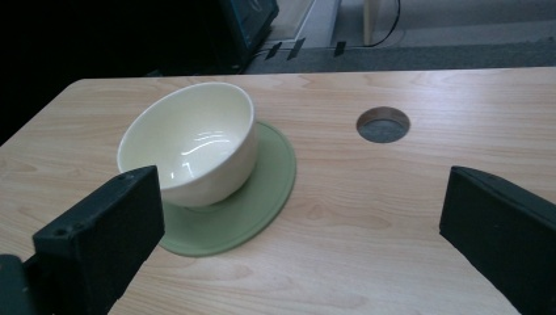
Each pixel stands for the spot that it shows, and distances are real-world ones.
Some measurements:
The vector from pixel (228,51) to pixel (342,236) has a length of 136.2 cm.
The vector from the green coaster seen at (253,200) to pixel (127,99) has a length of 30.4 cm.
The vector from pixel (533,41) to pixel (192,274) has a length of 160.4 cm.
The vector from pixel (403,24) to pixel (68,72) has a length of 155.1 cm.
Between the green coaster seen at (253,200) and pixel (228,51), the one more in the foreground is the green coaster seen at (253,200).
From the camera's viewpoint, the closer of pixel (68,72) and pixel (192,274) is pixel (192,274).
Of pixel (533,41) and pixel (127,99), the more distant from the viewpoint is pixel (533,41).
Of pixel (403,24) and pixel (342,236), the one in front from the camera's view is pixel (342,236).
